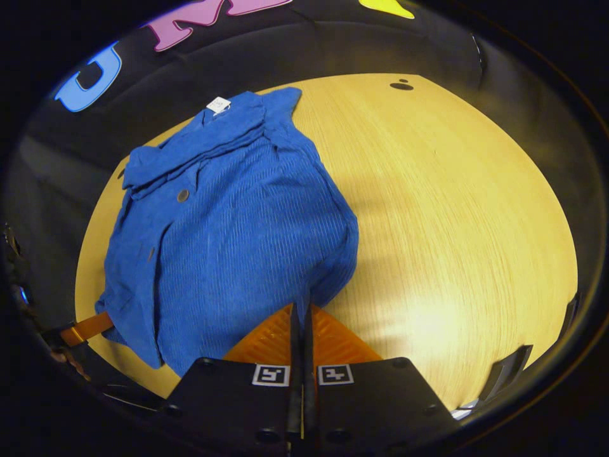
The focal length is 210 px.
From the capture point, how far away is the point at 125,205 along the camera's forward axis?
0.27m

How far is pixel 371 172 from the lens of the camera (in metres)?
0.21

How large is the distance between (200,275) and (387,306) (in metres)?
0.17

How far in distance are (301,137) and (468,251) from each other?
0.798 feet

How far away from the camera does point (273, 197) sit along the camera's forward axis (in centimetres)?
19.8

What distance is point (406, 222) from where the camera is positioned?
6.76 inches

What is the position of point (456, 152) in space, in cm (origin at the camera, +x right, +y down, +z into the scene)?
(20.6, -11.8, 19.8)

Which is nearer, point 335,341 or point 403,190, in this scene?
point 335,341

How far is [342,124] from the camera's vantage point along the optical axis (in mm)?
262

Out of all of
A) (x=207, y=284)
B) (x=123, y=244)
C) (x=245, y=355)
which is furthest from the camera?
(x=123, y=244)

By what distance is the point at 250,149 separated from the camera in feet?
0.81

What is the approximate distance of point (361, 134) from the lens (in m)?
0.24

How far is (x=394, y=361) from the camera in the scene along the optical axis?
65 mm

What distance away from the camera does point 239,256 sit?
17.7 centimetres

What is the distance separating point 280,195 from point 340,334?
0.494 feet

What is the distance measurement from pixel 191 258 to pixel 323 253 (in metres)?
0.14

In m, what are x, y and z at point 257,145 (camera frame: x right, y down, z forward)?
(-0.063, -0.128, 0.250)

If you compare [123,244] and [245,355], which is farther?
[123,244]

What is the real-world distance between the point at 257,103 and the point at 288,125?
153mm

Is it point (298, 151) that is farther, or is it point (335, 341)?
point (298, 151)

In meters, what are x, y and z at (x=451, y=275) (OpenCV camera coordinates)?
(0.129, 0.045, 0.139)

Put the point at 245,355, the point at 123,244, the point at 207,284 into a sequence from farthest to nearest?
the point at 123,244 > the point at 207,284 > the point at 245,355

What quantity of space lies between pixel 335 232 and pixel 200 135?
32.2cm
